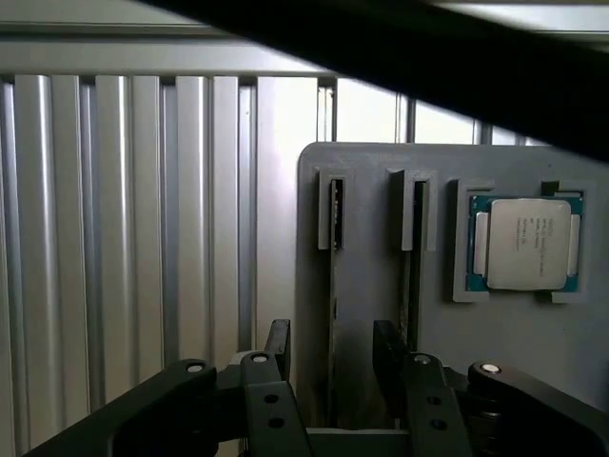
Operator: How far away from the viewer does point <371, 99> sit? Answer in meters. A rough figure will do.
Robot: roughly 0.19 meters
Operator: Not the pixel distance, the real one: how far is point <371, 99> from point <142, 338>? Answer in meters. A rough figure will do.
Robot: roughly 0.17 meters
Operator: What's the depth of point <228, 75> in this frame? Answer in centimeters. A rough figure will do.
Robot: roughly 19 centimeters
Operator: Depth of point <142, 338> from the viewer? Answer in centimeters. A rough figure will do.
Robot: roughly 20 centimeters
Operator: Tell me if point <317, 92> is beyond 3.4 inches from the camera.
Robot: yes
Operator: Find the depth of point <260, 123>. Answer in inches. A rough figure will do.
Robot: roughly 7 inches
